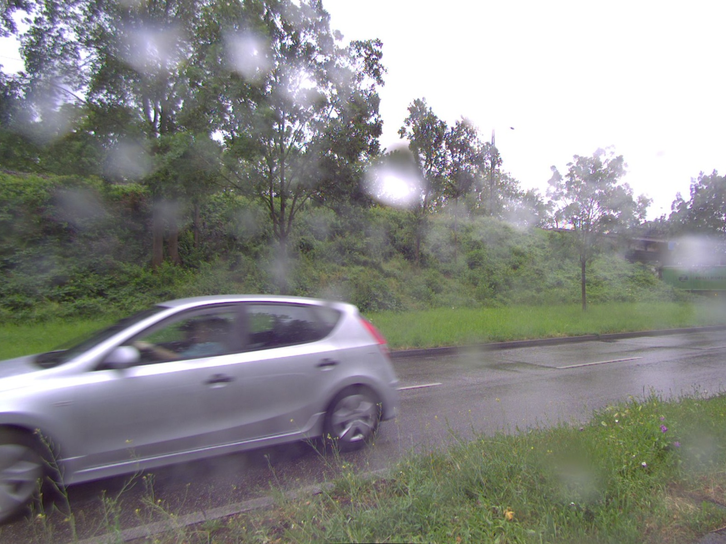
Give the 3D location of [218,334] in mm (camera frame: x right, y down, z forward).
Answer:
(-1246, 519, 3900)

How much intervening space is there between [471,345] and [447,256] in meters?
14.9

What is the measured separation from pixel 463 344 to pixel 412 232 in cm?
1291

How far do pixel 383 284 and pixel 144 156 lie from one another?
1003 cm

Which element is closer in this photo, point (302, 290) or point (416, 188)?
point (302, 290)

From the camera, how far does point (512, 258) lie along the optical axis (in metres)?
28.4

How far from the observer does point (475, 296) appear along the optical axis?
20.3 metres

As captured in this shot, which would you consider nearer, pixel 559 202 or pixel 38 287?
pixel 38 287

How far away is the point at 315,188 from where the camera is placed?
42.8 feet

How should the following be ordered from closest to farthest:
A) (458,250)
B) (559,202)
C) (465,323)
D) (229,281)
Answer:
(465,323), (229,281), (559,202), (458,250)

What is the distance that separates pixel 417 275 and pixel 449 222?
33.7ft

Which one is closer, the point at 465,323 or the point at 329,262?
the point at 465,323

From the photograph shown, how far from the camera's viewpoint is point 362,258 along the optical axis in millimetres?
22378

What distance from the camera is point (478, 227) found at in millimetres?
29903

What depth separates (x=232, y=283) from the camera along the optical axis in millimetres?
17945

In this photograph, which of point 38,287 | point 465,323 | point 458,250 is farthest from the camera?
point 458,250

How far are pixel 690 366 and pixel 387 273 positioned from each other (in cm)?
1494

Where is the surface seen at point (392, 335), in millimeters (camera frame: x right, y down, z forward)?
(309, 632, 4589)

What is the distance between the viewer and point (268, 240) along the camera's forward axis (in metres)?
21.1

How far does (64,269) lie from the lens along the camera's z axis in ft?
49.4

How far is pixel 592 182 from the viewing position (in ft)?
62.1

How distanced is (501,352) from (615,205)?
459 inches

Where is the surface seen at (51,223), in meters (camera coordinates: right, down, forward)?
(-11.67, -1.75, 17.23)
